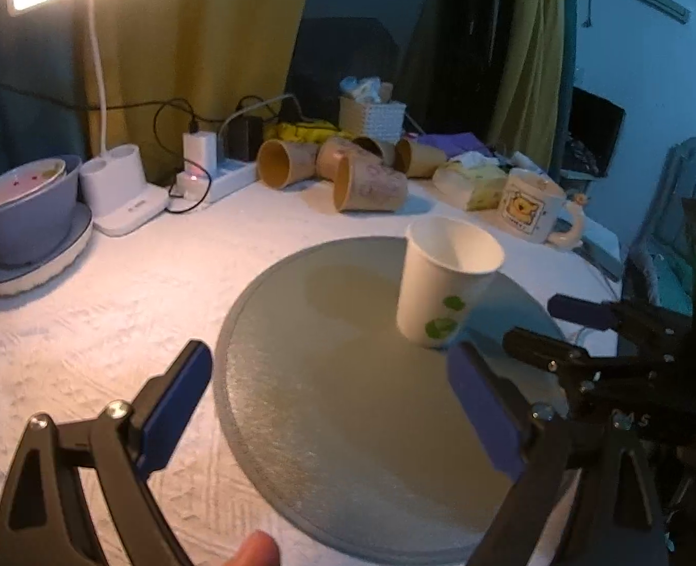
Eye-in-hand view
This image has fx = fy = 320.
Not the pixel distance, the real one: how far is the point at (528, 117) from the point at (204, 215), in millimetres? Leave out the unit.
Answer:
1170
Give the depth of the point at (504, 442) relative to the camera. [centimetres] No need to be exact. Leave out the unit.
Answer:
7
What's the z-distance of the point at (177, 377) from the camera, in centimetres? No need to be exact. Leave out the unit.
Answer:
9
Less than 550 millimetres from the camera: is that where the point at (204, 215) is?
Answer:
Yes.
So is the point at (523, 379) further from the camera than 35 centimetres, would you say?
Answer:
No.
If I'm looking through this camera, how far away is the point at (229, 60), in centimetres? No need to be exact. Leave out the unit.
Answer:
34
